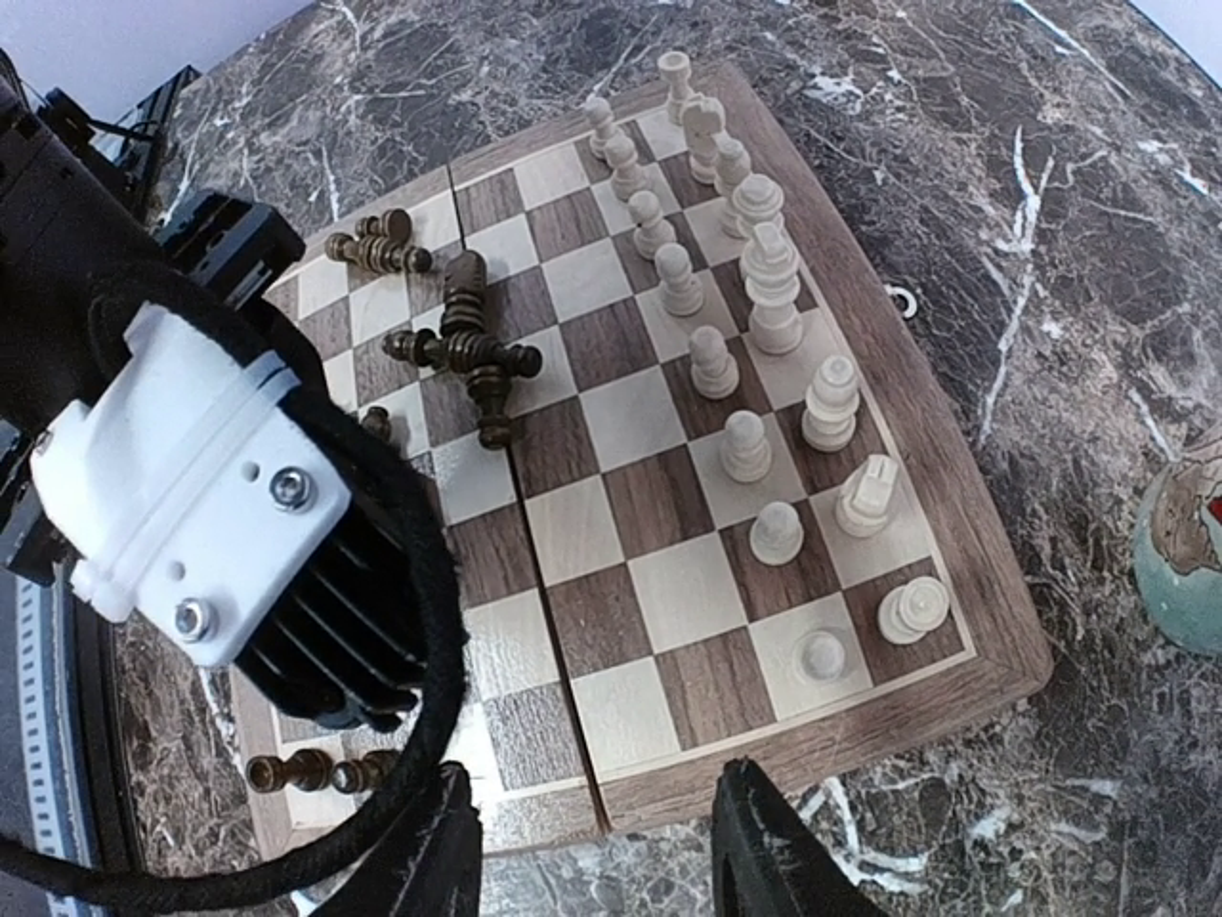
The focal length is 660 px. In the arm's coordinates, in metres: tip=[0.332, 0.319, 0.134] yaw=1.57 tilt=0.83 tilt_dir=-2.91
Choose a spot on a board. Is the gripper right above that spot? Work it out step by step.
Board: at (634, 639)
Where the gripper would land: (676, 744)
Offset right in the image ~ -0.012 m
Offset up in the image ~ 0.033 m
Image right, in the arm's axes = (cos(yaw), sin(yaw)) = (cos(1.57), sin(1.57)) = (0.001, 1.000)
Image up, in the arm's axes = (-sin(yaw), cos(yaw)) = (-1.000, 0.001)
Move = offset right * image right + offset up * image up = -0.012 * (0.001, 1.000) + 0.033 * (-1.000, 0.001) = (-0.033, -0.012) m
New position = tip + move = (0.332, 0.319) + (-0.033, -0.012) = (0.299, 0.307) m
Distance to move = sqrt((-0.033)**2 + (-0.012)**2) = 0.035 m
Lined up (within 0.02 m)? 0.035 >= 0.02, so no
